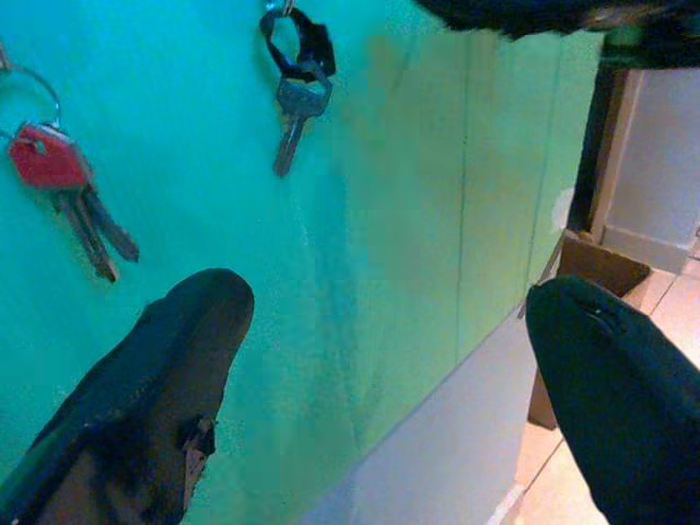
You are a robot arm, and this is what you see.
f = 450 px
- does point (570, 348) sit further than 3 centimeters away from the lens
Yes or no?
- Yes.
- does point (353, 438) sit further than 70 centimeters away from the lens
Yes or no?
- No.
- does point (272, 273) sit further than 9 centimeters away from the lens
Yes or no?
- Yes.
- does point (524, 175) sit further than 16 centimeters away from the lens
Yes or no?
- Yes.
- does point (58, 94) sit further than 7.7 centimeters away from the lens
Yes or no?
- Yes.
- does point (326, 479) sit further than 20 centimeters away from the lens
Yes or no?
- Yes.
